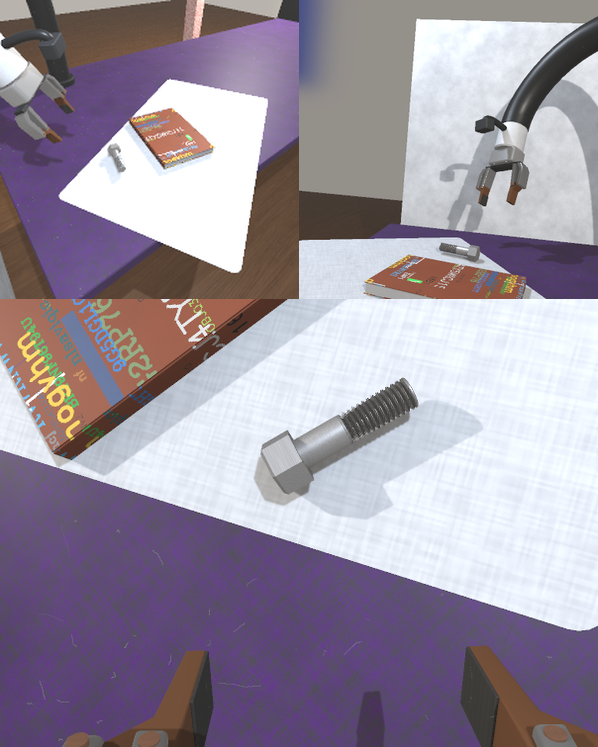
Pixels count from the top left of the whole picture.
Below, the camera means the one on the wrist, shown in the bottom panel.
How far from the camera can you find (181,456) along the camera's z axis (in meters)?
0.264

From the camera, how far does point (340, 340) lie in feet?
0.828

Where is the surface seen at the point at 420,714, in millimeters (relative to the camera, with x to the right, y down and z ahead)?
(56, 87, 224)

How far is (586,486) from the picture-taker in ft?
0.723

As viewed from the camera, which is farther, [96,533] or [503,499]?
[96,533]

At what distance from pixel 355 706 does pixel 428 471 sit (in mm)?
116

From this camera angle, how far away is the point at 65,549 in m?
0.273

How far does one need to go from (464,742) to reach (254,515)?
5.64 inches

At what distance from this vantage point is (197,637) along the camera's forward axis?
9.87 inches

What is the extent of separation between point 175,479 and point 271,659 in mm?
107

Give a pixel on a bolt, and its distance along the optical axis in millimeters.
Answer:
(333,435), 227 millimeters

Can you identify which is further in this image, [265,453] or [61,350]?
[61,350]

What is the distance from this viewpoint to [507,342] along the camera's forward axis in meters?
0.235

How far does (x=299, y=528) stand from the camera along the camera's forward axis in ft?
0.805

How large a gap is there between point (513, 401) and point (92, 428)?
214mm

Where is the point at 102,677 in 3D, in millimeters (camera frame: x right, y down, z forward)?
(-104, 82, 259)

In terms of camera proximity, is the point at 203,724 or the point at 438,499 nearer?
the point at 203,724

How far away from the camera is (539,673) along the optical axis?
0.216 meters
